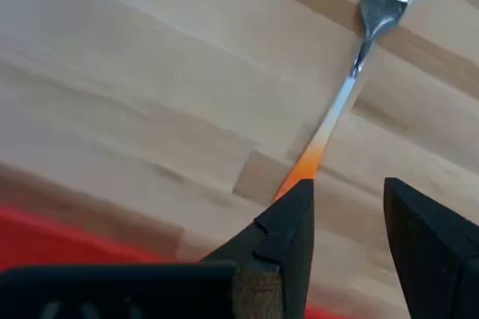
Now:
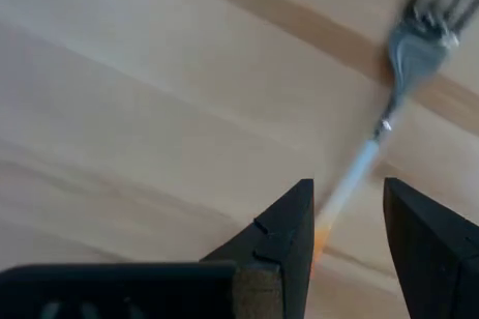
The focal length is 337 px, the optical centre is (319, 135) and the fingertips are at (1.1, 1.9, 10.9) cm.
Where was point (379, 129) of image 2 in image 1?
[355, 68]
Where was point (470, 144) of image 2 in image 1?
[431, 83]
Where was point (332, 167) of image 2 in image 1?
[322, 99]
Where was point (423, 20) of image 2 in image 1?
out of view
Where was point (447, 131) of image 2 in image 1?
[409, 70]
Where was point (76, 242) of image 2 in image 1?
[129, 156]
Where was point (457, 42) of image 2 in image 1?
[412, 0]
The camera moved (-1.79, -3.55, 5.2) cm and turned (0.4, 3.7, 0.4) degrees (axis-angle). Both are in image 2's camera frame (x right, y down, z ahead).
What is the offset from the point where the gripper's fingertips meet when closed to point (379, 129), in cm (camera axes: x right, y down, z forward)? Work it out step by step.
In image 1: (355, 68)
Lens distortion: small
Without the rotation = (355, 68) rotated by (-0.4, -3.7, -0.4) degrees = (333, 71)
Shift in y = 71 - 129 = -58 px
Pixels from centre = 71 - 135 = -64 px
Depth = (focal length * move down - pixels from centre * move ahead) / shift = (337 * (-3.55) - (-64) * 5.2) / (-58) = (-1196.35 - (-332.8)) / (-58) = -863.55 / (-58) = 14.9 cm
Right of the camera = (x - centre x) * depth / focal length = (379 - 319) * 14.9 / 337 = 2.7 cm
Down from the camera = (y - centre y) * depth / focal length = (129 - 135) * 14.9 / 337 = -0.3 cm
From the fingertips = (right, down, depth) - fingertips = (2.7, -0.3, 14.9) - (1.1, 1.9, 10.9) = (1.6, -2.2, 4.0) cm
Would the fingertips close on that exact spot? no
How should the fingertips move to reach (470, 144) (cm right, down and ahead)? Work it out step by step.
In image 1: (431, 83)
Lens distortion: small
Without the rotation = (431, 83) rotated by (-0.4, -3.7, -0.4) degrees = (407, 86)
Shift in x = 407 - 470 = -63 px
Pixels from centre = 407 - 319 = 88 px
Depth = (focal length * move right - pixels from centre * move ahead) / shift = (337 * (-1.79) - 88 * 5.2) / (-63) = (-603.23 - 457.6) / (-63) = -1060.83 / (-63) = 16.8 cm
Right of the camera = (x - centre x) * depth / focal length = (470 - 319) * 16.8 / 337 = 7.5 cm
Down from the camera = (y - centre y) * depth / focal length = (144 - 135) * 16.8 / 337 = 0.4 cm
From the fingertips = (right, down, depth) - fingertips = (7.5, 0.4, 16.8) - (1.1, 1.9, 10.9) = (6.4, -1.5, 5.9) cm
Would the fingertips close on that exact spot? no
